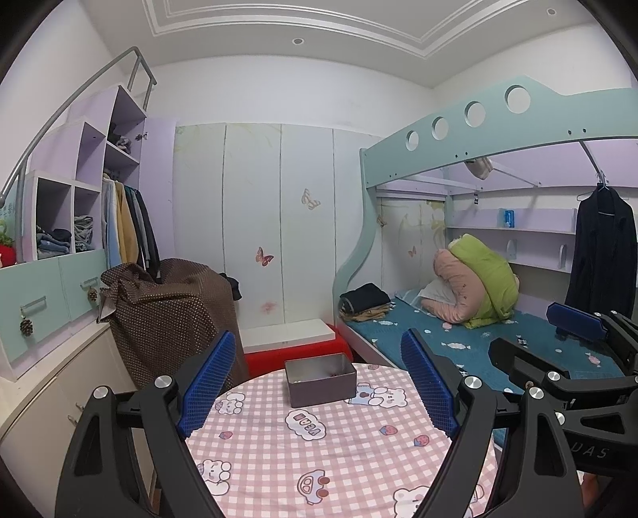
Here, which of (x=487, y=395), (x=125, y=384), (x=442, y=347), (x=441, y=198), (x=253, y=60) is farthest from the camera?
(x=441, y=198)

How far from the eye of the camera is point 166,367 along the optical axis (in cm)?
84.8

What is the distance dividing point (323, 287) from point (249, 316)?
596mm

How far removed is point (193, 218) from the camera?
1.50m

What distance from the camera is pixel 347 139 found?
177.1 centimetres

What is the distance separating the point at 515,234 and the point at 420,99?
65.26 inches

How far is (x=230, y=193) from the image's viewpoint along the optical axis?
61.65 inches

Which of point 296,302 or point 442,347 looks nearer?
point 442,347

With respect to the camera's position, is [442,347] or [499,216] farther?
[499,216]

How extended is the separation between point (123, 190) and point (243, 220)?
2.788 ft

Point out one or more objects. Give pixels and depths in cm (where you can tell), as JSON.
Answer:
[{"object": "wardrobe", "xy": [279, 223], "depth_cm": 170.2}, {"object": "open metal box", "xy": [320, 379]}, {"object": "bed", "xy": [459, 339], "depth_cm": 123.6}, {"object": "round table", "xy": [319, 458], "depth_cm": 31.9}, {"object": "draped chair", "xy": [172, 311], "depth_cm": 83.1}]

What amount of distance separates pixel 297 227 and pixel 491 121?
139.0 cm

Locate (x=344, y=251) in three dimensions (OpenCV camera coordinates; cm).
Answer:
(18.0, -11.9, 187.4)

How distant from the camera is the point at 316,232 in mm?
1789

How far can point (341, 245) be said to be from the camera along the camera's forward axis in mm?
1862

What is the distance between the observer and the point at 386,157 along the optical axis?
148.3cm

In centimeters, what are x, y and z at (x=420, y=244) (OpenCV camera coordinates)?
(89.5, -19.6, 207.7)

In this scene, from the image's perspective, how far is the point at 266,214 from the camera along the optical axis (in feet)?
5.46
